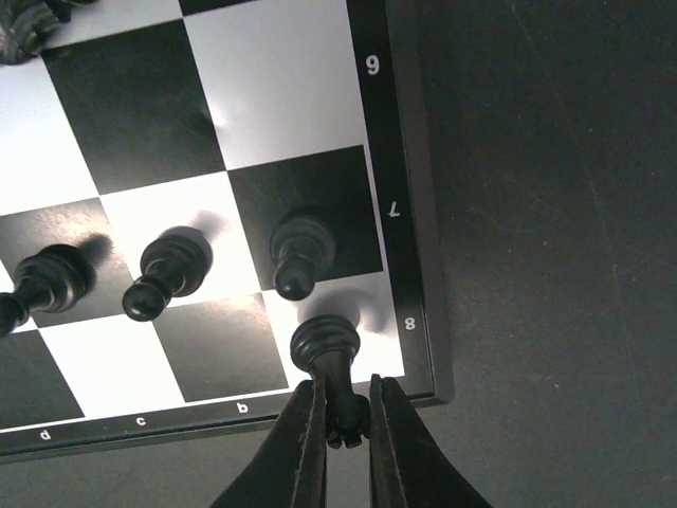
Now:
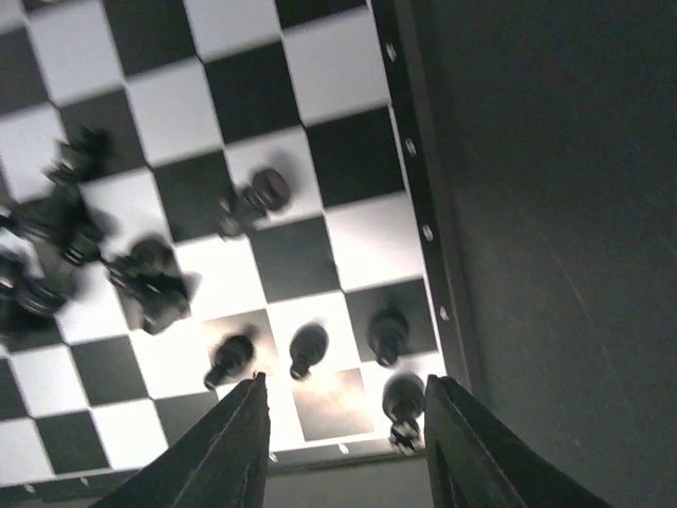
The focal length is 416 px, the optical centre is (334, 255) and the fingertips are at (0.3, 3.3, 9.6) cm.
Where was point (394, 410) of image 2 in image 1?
[311, 359]
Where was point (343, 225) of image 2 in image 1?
[220, 50]
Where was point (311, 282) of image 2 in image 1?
[173, 154]
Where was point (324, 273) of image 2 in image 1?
[194, 139]
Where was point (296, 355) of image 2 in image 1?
[142, 277]
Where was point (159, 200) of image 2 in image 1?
out of view
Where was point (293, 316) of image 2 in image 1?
[147, 214]
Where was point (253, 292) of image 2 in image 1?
[75, 171]
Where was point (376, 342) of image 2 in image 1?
[281, 254]
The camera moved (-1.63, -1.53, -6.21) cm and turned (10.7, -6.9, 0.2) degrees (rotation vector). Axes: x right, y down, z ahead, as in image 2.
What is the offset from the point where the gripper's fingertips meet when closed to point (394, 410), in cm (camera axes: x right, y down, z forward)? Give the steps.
In image 1: (311, 359)
Lens distortion: small
With the camera's turn undone = (311, 359) rotated by (-10.7, 6.9, -0.2) degrees = (362, 447)
Shift in y = 447 - 410 = 37 px
Pixels from centre = 447 - 255 = 192 px
Depth = (focal length · move down - pixels from centre · move ahead) / shift = (416 · (-1.53) - 192 · (-6.21)) / 37 = (-636.48 - (-1192.32)) / 37 = 555.84 / 37 = 15.0 cm
Right of the camera = (x - centre x) · depth / focal length = (394 - 334) · 15.0 / 416 = 2.2 cm
Down from the camera = (y - centre y) · depth / focal length = (410 - 255) · 15.0 / 416 = 5.6 cm
From the fingertips = (right, down, depth) - fingertips = (2.2, 5.6, 15.0) - (0.3, 3.3, 9.6) = (1.9, 2.3, 5.4) cm
Between the fingers? no
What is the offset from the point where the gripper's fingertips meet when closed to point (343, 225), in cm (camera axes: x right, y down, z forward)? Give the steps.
In image 1: (220, 50)
Lens distortion: small
With the camera's turn undone = (220, 50) rotated by (-10.7, 6.9, -0.2) degrees = (278, 143)
Shift in y = 143 - 225 = -82 px
Pixels from centre = 143 - 255 = -112 px
Depth = (focal length · move down - pixels from centre · move ahead) / shift = (416 · (-1.53) - (-112) · (-6.21)) / (-82) = (-636.48 - 695.52) / (-82) = -1332 / (-82) = 16.2 cm
Right of the camera = (x - centre x) · depth / focal length = (343 - 334) · 16.2 / 416 = 0.4 cm
Down from the camera = (y - centre y) · depth / focal length = (225 - 255) · 16.2 / 416 = -1.2 cm
From the fingertips = (right, down, depth) - fingertips = (0.4, -1.2, 16.2) - (0.3, 3.3, 9.6) = (0.1, -4.5, 6.6) cm
Between the fingers? no
